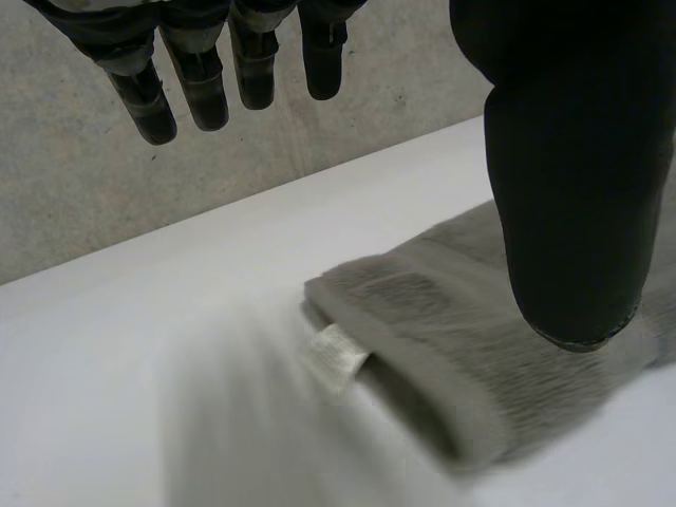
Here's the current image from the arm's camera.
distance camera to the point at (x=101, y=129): 56.0 centimetres
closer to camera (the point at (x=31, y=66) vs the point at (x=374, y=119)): the point at (x=31, y=66)
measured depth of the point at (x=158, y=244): 58.0 centimetres
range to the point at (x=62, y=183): 55.9 centimetres
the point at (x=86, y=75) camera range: 53.4 centimetres
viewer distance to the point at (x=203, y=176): 63.4 centimetres
